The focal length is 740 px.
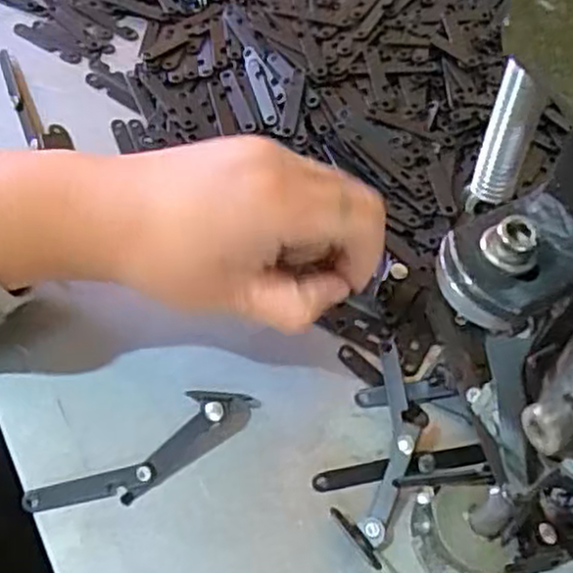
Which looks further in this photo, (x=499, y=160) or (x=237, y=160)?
(x=237, y=160)

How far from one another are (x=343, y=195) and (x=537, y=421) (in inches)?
4.98

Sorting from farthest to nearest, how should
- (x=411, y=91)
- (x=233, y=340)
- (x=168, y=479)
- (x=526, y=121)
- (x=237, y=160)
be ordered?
(x=411, y=91) > (x=233, y=340) > (x=168, y=479) > (x=237, y=160) > (x=526, y=121)

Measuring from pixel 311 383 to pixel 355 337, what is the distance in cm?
3.2

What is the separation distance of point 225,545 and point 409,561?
0.074 m

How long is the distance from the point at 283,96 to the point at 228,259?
0.175 m

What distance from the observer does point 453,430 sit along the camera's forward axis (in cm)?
33.1

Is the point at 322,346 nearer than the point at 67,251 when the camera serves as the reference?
No

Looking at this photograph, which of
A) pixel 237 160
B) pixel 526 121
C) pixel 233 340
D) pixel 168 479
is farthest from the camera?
pixel 233 340

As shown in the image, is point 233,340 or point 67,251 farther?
point 233,340

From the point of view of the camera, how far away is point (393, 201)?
1.254 feet

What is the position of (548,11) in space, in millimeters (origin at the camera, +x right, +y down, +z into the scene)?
(37, -39, 100)

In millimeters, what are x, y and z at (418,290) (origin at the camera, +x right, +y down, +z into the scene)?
(63, 2, 350)

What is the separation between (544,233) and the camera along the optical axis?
16.6cm

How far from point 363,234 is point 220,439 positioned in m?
0.110

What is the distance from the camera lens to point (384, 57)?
0.435 meters

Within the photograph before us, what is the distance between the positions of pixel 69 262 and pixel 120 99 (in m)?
0.167

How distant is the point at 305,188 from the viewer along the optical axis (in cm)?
27.7

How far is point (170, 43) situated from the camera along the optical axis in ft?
1.469

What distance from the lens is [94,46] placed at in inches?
17.87

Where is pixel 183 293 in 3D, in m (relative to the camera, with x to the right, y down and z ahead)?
(-0.040, 0.003, 0.293)

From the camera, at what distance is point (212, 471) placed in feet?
1.037

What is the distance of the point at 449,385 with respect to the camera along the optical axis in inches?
13.03
